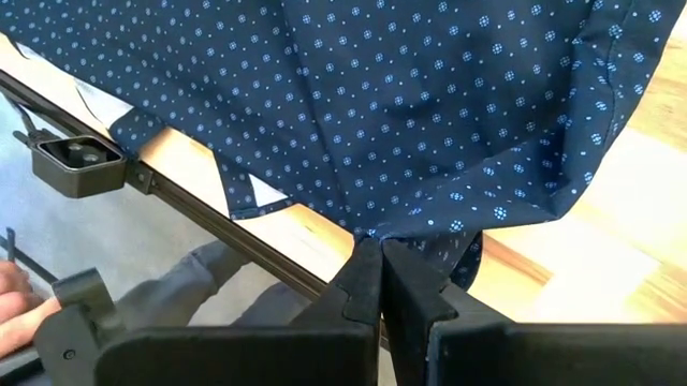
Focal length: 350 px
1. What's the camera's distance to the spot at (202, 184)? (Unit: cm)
28.1
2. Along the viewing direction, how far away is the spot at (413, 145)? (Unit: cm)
21.6
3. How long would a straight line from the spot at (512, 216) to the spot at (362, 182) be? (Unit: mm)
94
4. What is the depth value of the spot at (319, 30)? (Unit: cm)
21.3
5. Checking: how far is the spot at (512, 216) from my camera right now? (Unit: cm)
16.8
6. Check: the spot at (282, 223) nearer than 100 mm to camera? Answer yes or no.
No
